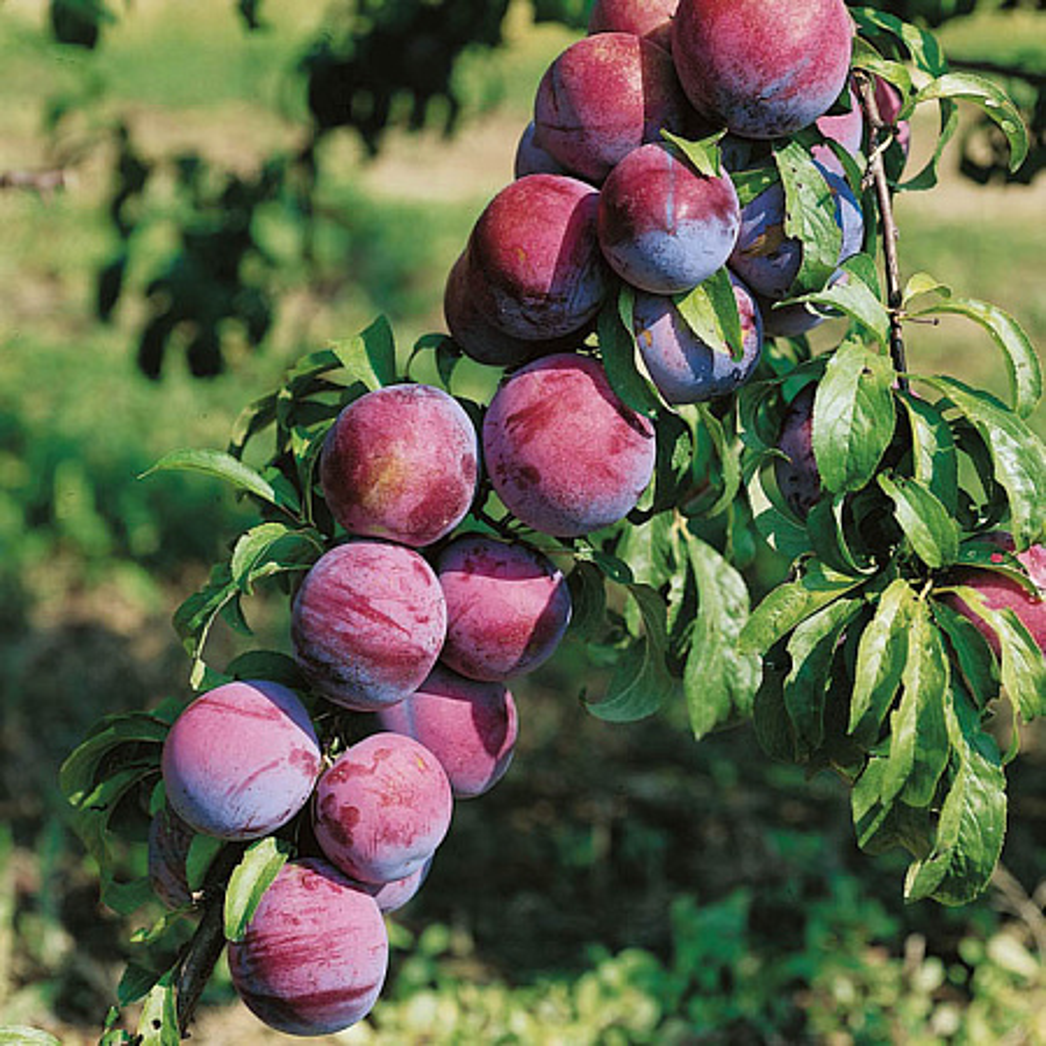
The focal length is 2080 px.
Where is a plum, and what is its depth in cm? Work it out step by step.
Location: (566, 447)
Edge pixels: (526, 368), (605, 526)
Span in pixels = sqrt((605 - 526)**2 + (526 - 368)**2) = 177 px
True span ~ 5.1 cm
Distance from the camera = focal length * true span / span in pixels = 2080 * 5.1 / 177 = 59.9 cm
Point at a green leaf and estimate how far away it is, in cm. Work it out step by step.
Location: (919, 717)
Edge pixels: (912, 805), (923, 603)
Span in pixels = sqrt((923 - 912)**2 + (805 - 603)**2) = 202 px
True span ~ 5.6 cm
Distance from the camera = focal length * true span / span in pixels = 2080 * 5.6 / 202 = 57.7 cm
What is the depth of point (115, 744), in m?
0.64
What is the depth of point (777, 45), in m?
0.58
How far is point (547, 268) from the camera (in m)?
0.59
